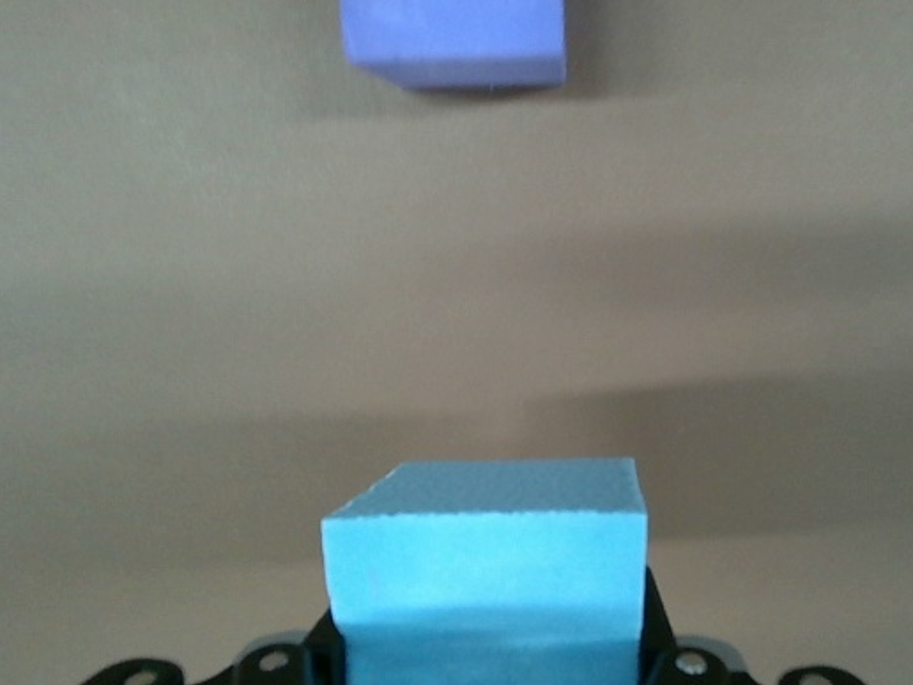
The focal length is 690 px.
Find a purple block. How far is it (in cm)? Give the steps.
Location: (453, 2)
Edges: (340, 6), (563, 6)
Span in pixels = 563 - 340 = 223 px
Physical span ≈ 6.1 cm
Depth = focal length · physical span / span in pixels = 690 · 6.1 / 223 = 18.9 cm
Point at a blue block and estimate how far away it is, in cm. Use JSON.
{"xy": [485, 604], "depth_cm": 12.2}
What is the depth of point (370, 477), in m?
0.285
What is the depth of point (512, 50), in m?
0.188
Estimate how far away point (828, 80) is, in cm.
24.5
